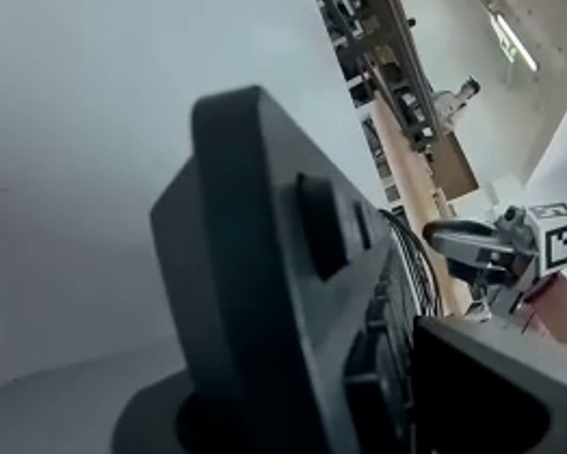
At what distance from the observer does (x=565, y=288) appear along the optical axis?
0.320m

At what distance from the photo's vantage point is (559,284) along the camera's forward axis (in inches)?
12.72

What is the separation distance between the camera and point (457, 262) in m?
0.363

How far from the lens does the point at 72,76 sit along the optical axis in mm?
96

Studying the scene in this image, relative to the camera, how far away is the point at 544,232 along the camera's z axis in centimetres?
30.5

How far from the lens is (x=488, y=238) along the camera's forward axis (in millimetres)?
352

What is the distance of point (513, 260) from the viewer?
329mm

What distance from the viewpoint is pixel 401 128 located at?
1274mm

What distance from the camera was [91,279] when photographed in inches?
3.46
